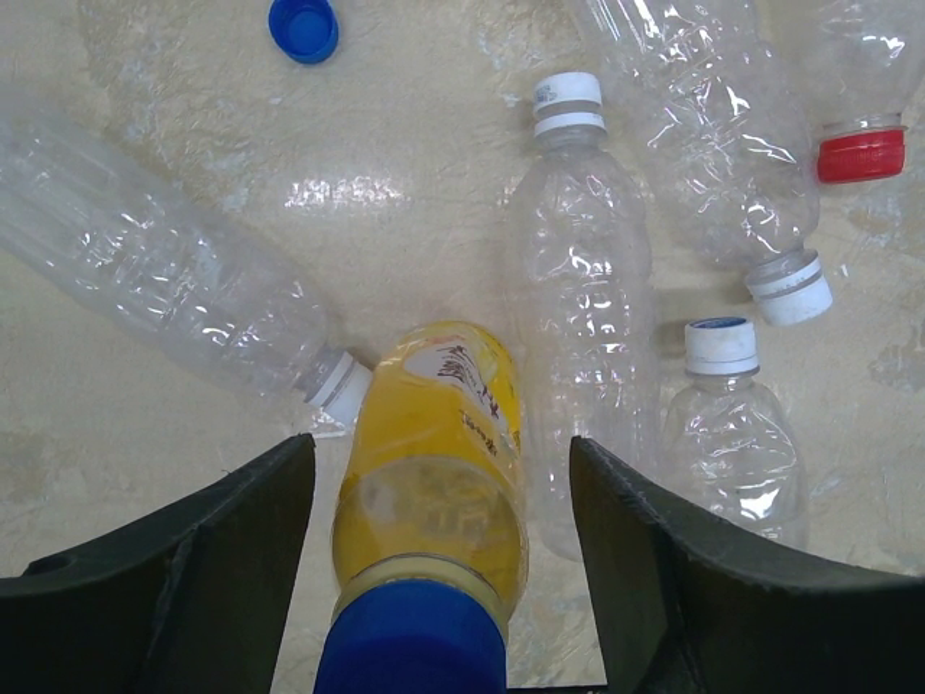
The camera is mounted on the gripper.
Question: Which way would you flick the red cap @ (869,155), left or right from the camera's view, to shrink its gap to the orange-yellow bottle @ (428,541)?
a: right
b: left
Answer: b: left

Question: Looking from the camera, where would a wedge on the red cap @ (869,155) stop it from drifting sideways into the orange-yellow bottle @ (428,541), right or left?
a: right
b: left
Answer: b: left

